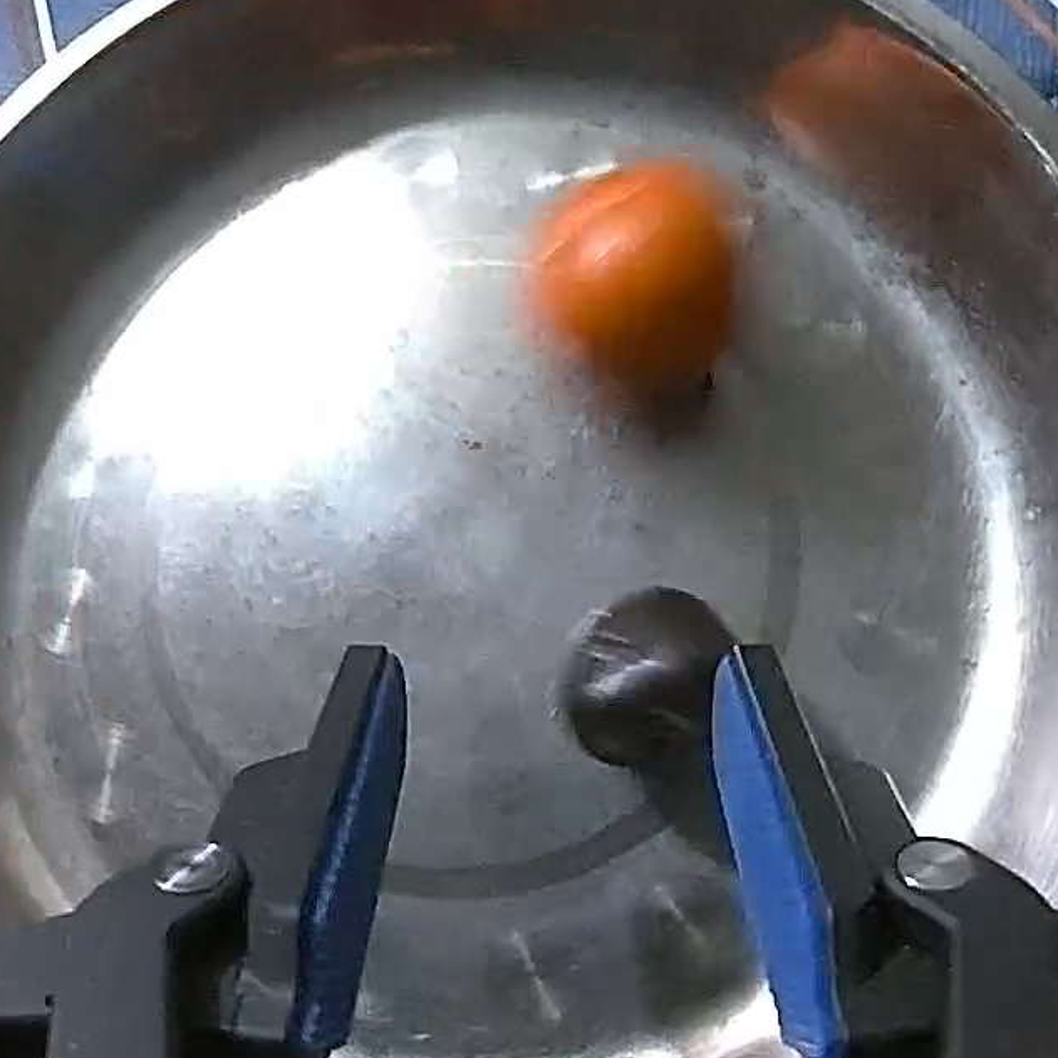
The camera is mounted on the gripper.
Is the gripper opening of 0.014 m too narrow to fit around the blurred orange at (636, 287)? Yes.
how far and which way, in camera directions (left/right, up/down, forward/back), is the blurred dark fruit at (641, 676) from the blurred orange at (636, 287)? Right by 0.000 m; down by 0.057 m; back by 0.008 m.
